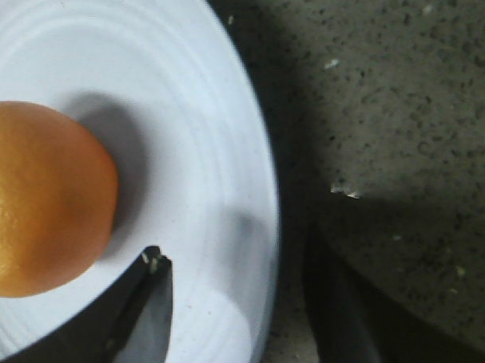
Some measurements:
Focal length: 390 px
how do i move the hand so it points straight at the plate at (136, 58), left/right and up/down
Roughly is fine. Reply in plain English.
40 mm to the left and 55 mm up in the gripper's own frame.
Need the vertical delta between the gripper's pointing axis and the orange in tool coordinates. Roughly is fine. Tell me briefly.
23 mm up.
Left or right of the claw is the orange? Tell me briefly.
From what I can see, left.
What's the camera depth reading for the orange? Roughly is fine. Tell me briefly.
127 mm, roughly.
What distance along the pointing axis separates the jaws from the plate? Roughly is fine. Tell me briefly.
Close to 68 mm.
